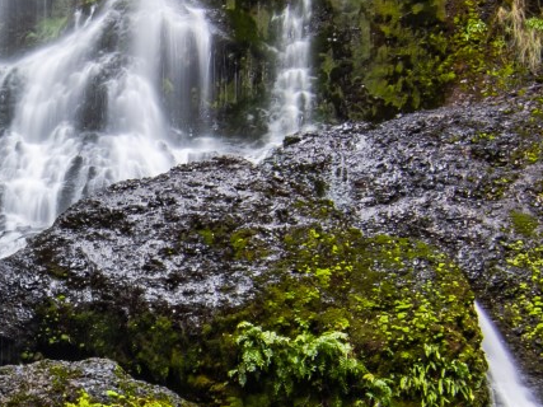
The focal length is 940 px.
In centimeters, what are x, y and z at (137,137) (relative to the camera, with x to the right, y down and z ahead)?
(-143, -67, 971)

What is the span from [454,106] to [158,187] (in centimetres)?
302

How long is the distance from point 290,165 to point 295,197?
1435 millimetres

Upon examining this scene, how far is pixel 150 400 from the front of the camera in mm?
3308

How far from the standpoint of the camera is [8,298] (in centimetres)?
534

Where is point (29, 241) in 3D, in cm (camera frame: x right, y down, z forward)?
(-151, 25, 570)

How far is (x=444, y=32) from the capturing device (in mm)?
9525

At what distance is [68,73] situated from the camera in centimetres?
1051

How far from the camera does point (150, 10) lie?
1113 cm

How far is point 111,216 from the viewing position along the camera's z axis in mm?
5620

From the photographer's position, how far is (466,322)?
16.9 feet

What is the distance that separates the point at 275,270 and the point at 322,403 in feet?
2.46

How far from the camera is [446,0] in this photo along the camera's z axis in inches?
380

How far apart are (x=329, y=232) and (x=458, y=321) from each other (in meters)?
0.77

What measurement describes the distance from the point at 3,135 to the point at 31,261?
15.5 ft

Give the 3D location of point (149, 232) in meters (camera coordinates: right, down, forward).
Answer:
(-0.74, 0.17, 5.47)

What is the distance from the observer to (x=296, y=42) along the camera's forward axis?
10447 millimetres
